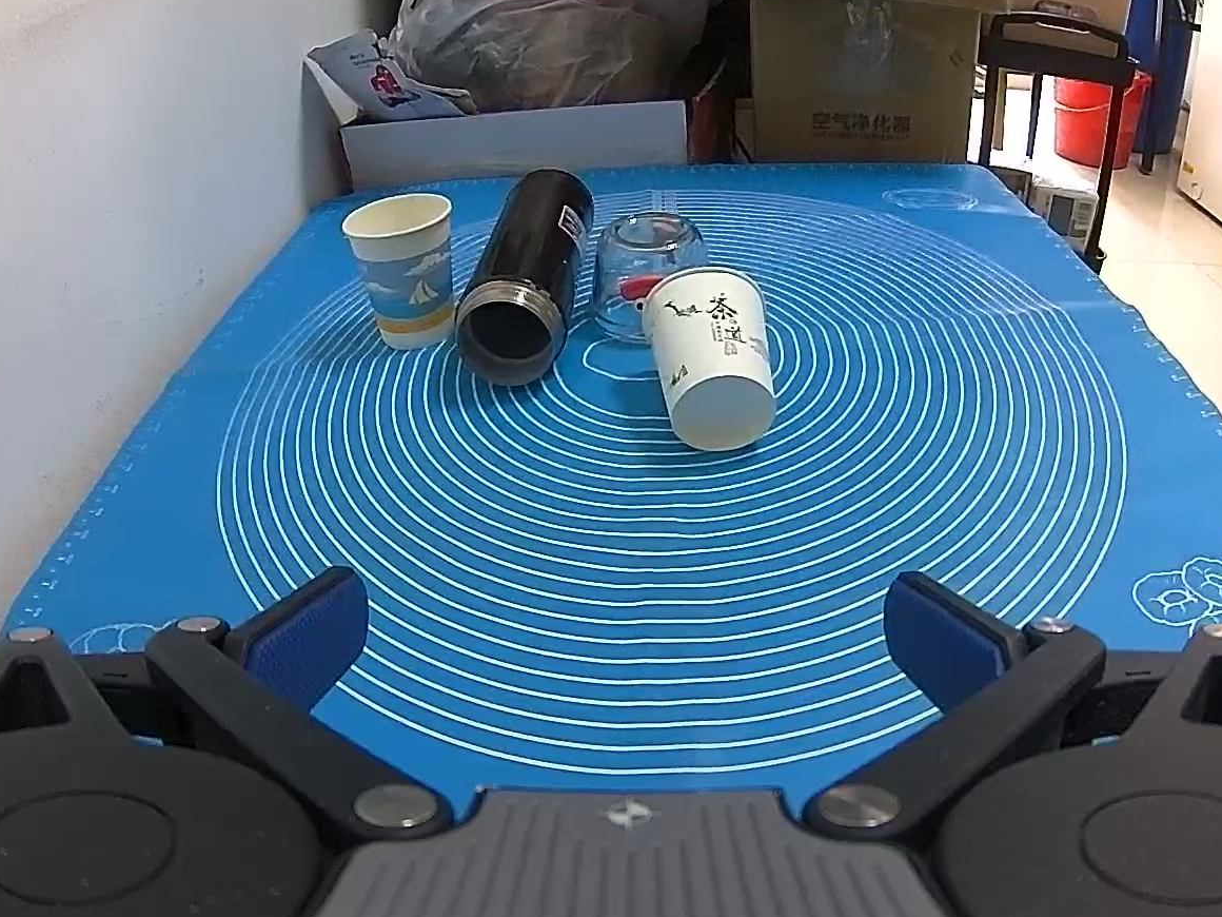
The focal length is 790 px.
Input: Does the width of the blue-and-white paper cup exceed 9 centimetres? Return a boolean.
Output: false
Input: Compute the depth of the blue-and-white paper cup in camera coordinates. Give it in centimeters.
Output: approx. 47.1 centimetres
Input: Planning a pinch grasp on the black flask: how wide is it? Give it in centimeters.
Output: approx. 6.2 centimetres
Input: Seen from the camera, which is farther off, the blue mat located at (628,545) or the black flask?
Output: the black flask
